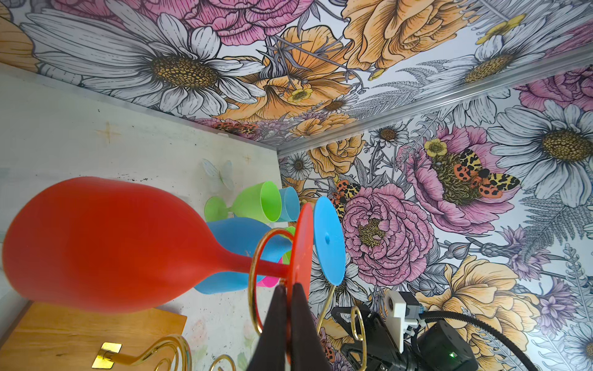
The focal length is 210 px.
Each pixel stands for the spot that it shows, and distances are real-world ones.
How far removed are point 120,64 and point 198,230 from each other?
1.097 feet

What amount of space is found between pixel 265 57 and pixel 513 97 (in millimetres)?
740

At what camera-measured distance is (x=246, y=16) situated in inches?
11.16

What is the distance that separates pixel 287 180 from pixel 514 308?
0.822 metres

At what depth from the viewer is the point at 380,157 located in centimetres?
77.1

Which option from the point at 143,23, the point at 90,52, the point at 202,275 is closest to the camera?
the point at 202,275

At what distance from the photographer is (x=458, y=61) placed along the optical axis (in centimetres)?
50.6

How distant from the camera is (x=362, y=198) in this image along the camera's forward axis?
0.796 metres

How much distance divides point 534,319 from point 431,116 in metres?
0.616

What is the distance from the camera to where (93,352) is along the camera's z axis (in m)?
0.271

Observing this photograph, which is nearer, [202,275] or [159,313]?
[202,275]

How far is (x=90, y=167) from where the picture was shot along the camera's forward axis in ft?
1.057

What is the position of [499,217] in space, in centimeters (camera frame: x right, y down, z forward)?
(62.4, 10.6, 62.0)

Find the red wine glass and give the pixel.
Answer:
(106, 244)

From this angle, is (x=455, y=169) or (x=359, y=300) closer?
(x=455, y=169)

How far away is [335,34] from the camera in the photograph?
34.7 centimetres

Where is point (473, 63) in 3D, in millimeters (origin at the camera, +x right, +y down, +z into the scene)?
(465, -275, 528)

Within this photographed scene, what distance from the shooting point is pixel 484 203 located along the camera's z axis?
0.636 meters
